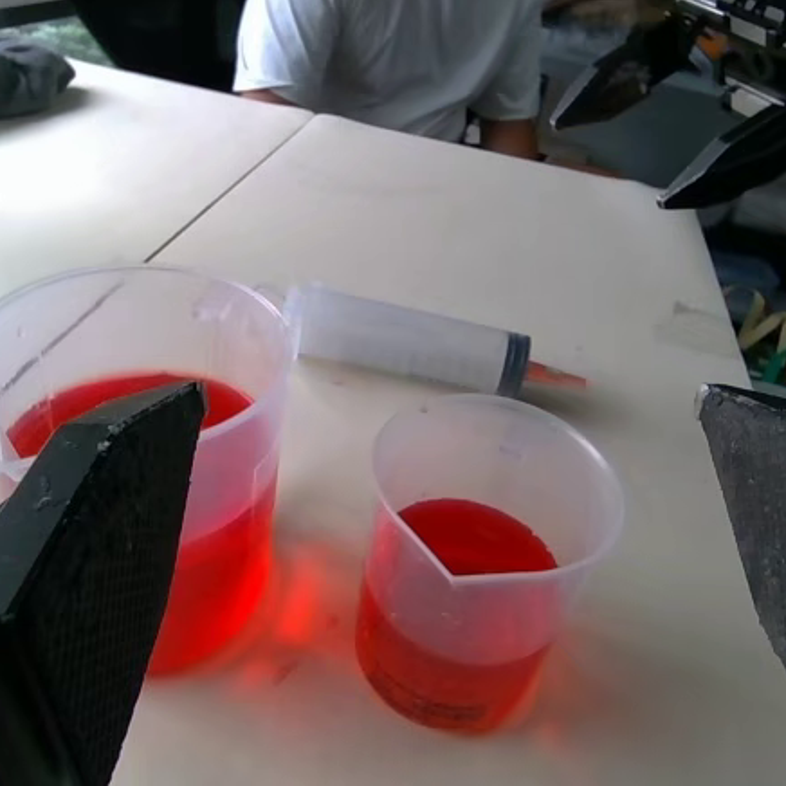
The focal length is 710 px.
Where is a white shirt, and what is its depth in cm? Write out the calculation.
Location: (402, 9)
Edges: (240, 27), (539, 40)
Span in pixels = sqrt((539 - 240)^2 + (40 - 27)^2) = 299 px
Physical span ≈ 43.2 cm
Depth = focal length * physical span / span in pixels = 710 * 43.2 / 299 = 102.6 cm
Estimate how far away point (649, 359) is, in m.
0.438
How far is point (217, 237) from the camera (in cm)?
48.7
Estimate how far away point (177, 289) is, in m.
0.246
